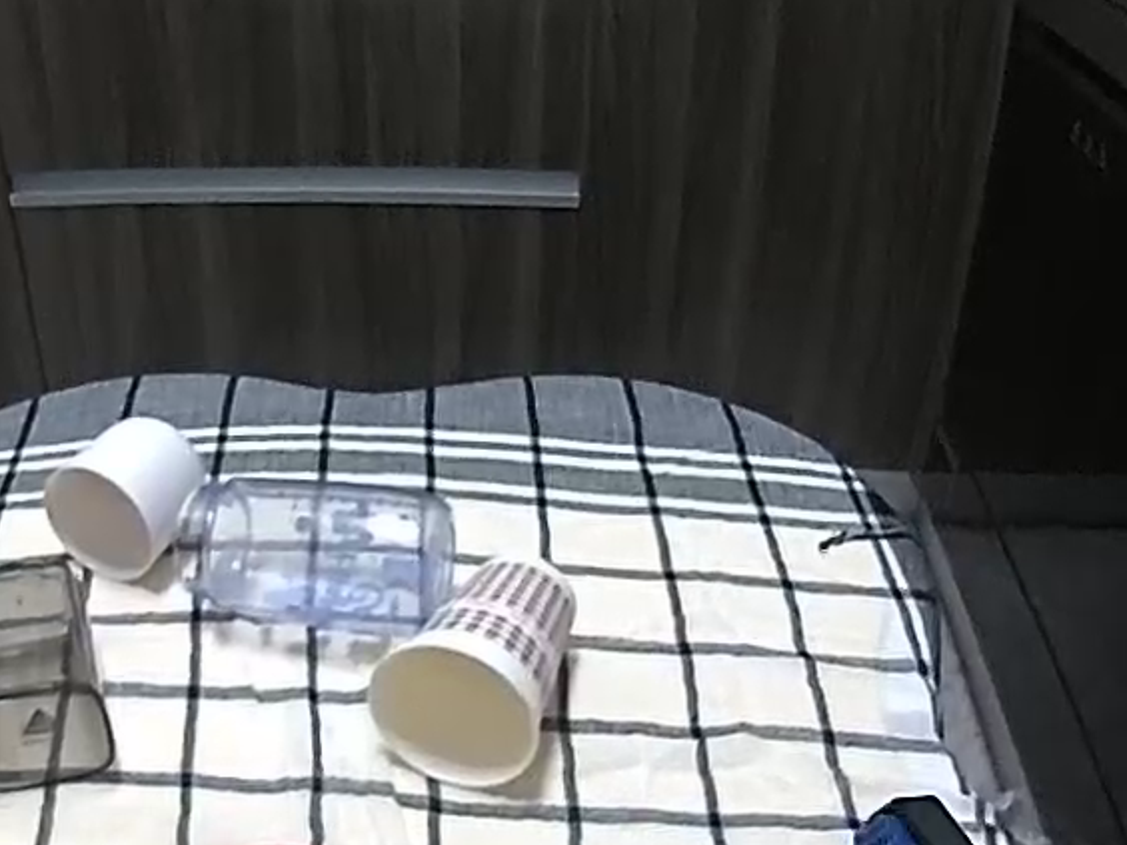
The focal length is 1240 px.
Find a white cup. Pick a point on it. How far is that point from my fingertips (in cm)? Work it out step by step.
Where the fingertips would meet: pixel (421, 821), depth ≈ 12.9 cm
White cup: pixel (122, 492), depth ≈ 59.1 cm
Forward = object depth − fingertip depth = 59.1 − 12.9 = 46.2 cm
Right of the fingertips ≈ -14.1 cm
Down from the fingertips ≈ -3.1 cm
Distance = √(forward² + right² + down²) = √(46.2² + (-14.1)² + (-3.1)²) = 48.4 cm
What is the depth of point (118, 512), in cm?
59.8
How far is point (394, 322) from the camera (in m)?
1.290
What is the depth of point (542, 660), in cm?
50.7
